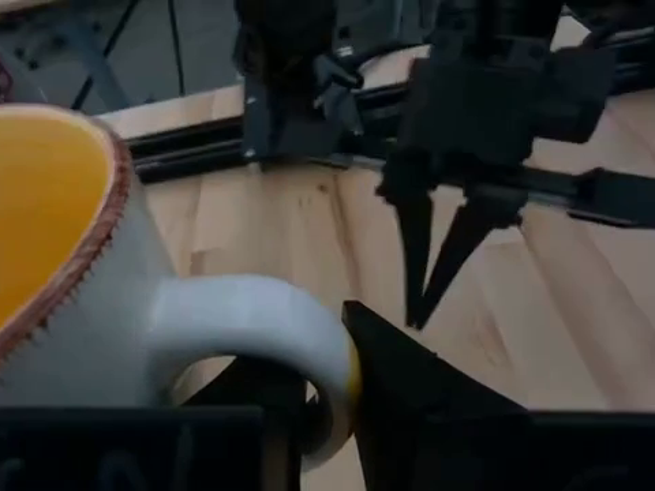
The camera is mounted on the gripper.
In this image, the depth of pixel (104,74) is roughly 1.974 metres.
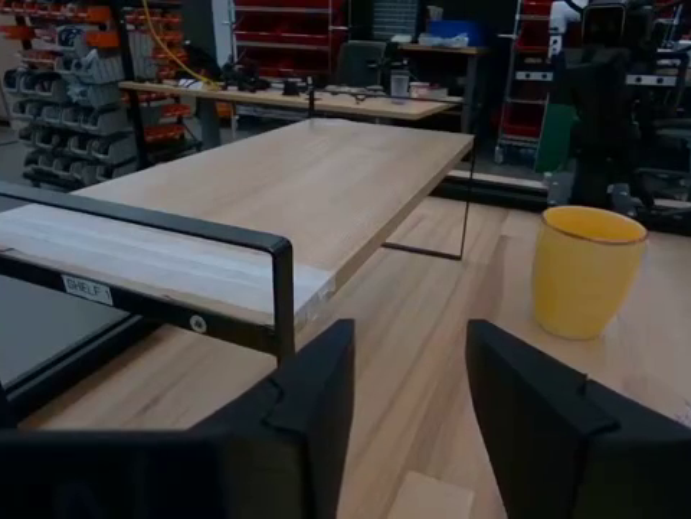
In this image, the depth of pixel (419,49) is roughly 4.615 metres.
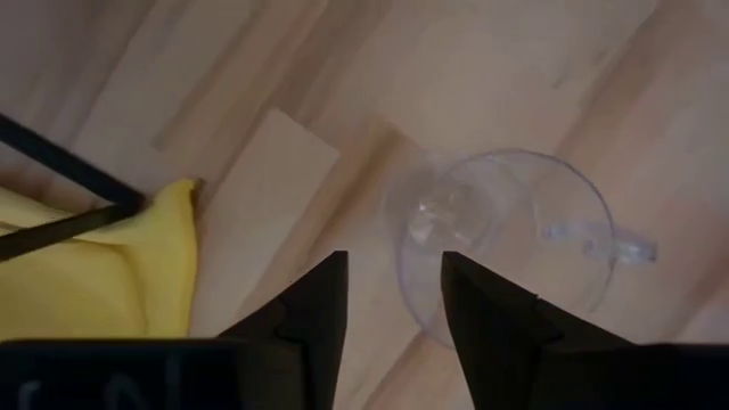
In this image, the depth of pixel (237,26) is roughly 0.181 metres.
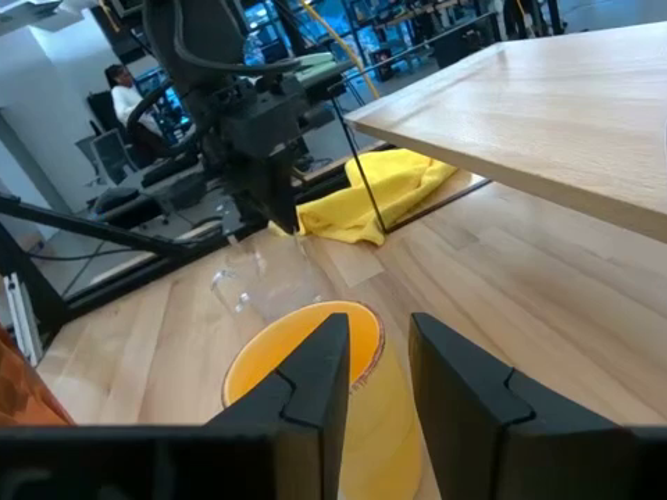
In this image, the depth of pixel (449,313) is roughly 0.370 metres.
